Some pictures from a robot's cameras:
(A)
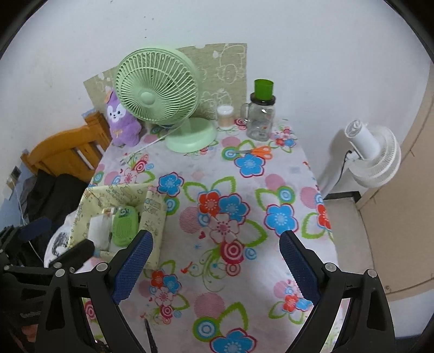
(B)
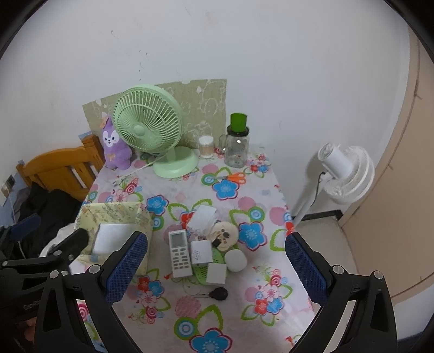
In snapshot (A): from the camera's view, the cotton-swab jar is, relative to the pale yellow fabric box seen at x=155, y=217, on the right.
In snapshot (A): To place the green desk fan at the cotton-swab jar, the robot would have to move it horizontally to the right in the image.
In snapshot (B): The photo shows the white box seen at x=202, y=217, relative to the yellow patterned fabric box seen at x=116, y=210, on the right.
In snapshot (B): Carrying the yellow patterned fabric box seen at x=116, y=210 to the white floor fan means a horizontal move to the right in the frame.
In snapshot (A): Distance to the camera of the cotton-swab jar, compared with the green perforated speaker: farther.
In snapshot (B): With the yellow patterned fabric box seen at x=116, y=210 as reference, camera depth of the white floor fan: farther.
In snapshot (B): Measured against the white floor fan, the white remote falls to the left in the image.
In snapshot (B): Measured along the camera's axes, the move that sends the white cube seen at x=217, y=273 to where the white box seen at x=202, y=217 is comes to 3.6cm to the left, 10.3cm up and 10.3cm forward.
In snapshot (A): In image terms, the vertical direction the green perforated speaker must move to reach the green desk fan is up.
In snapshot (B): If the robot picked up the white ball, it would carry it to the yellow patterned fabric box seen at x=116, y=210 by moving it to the left in the frame.
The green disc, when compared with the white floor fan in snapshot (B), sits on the left.
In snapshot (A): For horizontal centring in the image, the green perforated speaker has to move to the right.
